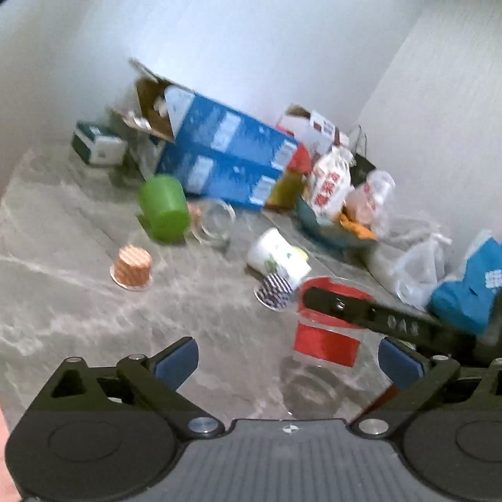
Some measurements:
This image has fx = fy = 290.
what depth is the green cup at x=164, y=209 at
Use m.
0.358 m.

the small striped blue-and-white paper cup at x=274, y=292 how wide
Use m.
0.045 m.

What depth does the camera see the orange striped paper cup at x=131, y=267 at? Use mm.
266 mm.

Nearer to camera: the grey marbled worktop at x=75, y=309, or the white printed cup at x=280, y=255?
The grey marbled worktop.

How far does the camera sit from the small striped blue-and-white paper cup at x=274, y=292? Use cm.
37.6 cm.

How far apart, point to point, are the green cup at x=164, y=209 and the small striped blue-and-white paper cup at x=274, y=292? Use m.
0.187 m.

